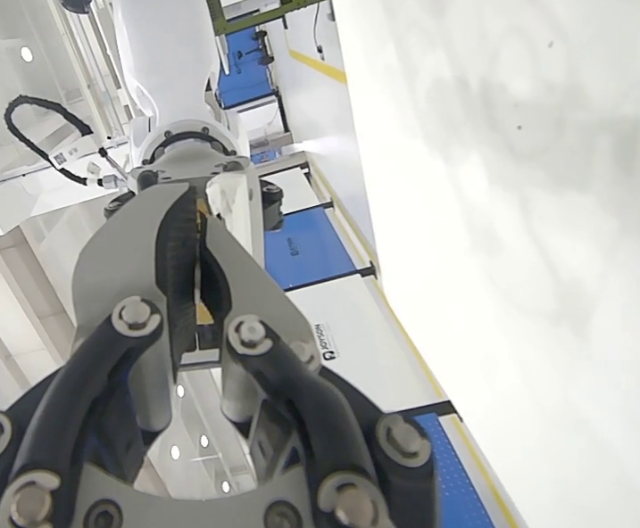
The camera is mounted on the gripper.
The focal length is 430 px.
> Say the depth of pixel <277, 486>.
a: 12.8 cm
b: 3.8 cm
c: 6.9 cm
c
> how much behind pixel <501, 325> is pixel <34, 253>
a: 1600.9 cm
b: 3473.0 cm
c: 340.2 cm
d: 738.0 cm
c
> What's the z-distance of pixel <221, 25> from the camera?
a: 353.1 cm
b: 151.8 cm
c: 231.5 cm
b
> Give the depth of pixel <355, 405> relative to the camera.
a: 2.9 cm
b: 8.9 cm
c: 4.3 cm
d: 6.2 cm
b
> Is it more than 60 cm from the camera to pixel <479, 222>?
a: No
b: Yes
a
> i need the depth for pixel <278, 130>
a: 229.4 cm
b: 624.8 cm
c: 1031.2 cm
d: 378.5 cm
b
> Work out how far pixel <278, 130> is from pixel <479, 222>.
a: 619.9 cm
b: 2179.8 cm
c: 1162.4 cm
a
